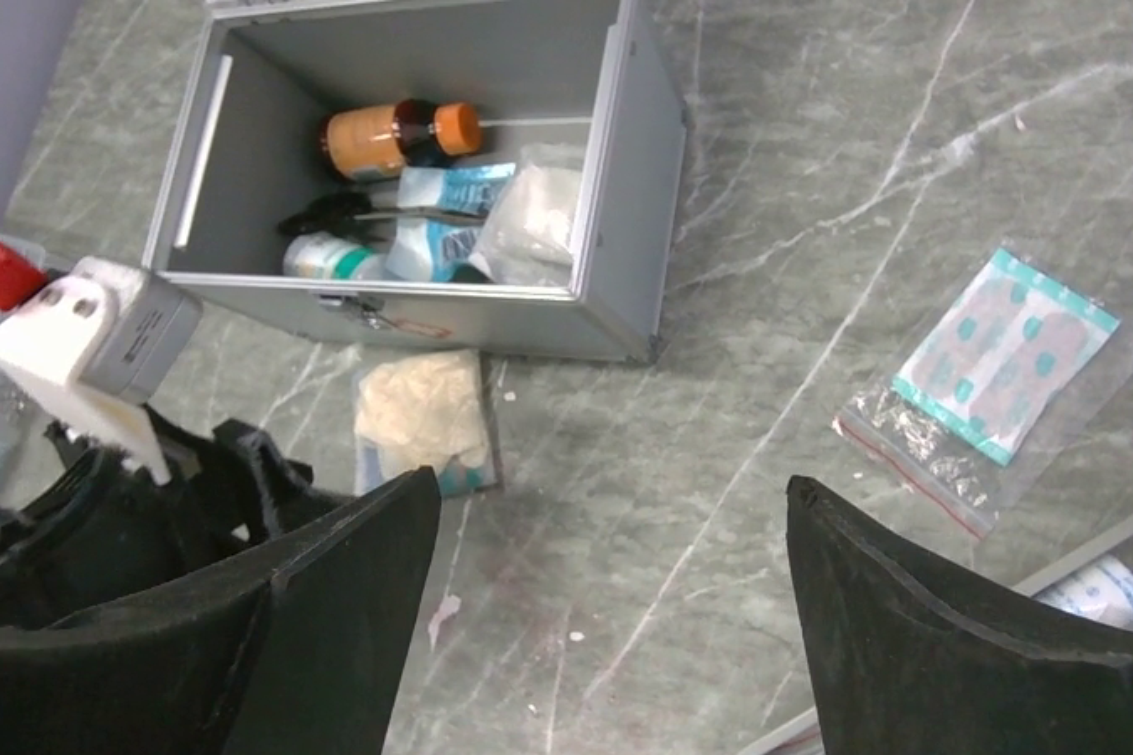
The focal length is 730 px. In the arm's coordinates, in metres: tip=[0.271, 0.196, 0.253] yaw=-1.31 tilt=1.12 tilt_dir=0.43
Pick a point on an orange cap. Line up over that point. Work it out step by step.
Orange cap: pixel (455, 118)
Going straight down, the gripper lands at: (778, 537)
Error right in the picture ≈ -0.173 m
Error up in the picture ≈ 0.246 m
Picture right, in the arm's axes = (cos(yaw), sin(yaw)) = (cos(-1.31), sin(-1.31)) = (0.258, -0.966)
Picture up, in the arm's axes = (-sin(yaw), cos(yaw)) = (0.966, 0.258)
Move = error right * picture right + error up * picture up = -0.173 * (0.258, -0.966) + 0.246 * (0.966, 0.258) = (0.193, 0.231) m
New position = tip + move = (0.271, 0.196) + (0.193, 0.231) = (0.464, 0.427) m
Length of the move = sqrt(0.193^2 + 0.231^2) = 0.301 m
Lined up already (within 0.02 m)? 0.301 >= 0.02, so no
